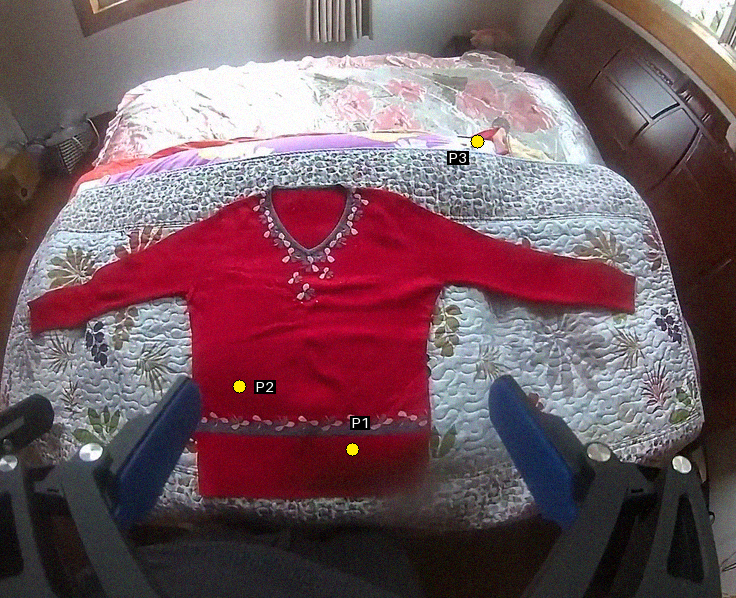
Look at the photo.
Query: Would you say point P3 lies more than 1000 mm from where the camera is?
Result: No.
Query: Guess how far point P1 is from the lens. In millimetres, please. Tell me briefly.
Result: Somewhere near 510 mm.
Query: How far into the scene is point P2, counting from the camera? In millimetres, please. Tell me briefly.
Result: Close to 536 mm.
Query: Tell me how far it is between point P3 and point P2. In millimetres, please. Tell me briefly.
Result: Straight line: 718 mm.
